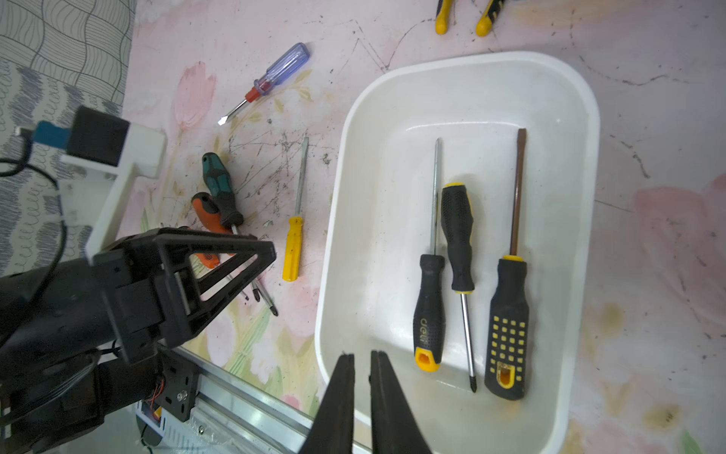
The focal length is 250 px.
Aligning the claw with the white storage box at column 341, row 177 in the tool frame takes 1.6 cm to the left and 2.5 cm up.
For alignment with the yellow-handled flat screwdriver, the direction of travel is left.
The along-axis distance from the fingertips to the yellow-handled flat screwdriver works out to 18.0 cm.
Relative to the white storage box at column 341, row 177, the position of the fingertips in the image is lower.
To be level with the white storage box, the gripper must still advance 14.0 cm.
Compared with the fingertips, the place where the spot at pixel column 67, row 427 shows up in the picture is lower.
